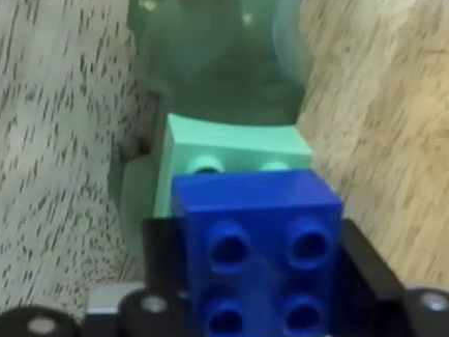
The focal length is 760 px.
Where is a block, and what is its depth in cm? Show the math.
Pixel: (258, 264)
Endpoints: (185, 261), (338, 252)
Apparent size = √((338 - 185)² + (261 - 252)²) = 153 px
Physical size ≈ 3.0 cm
Distance from the camera = focal length × physical size / apparent size = 760 × 3.0 / 153 = 14.9 cm
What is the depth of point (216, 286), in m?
0.149
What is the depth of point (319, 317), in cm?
15.3
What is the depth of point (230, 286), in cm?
15.0
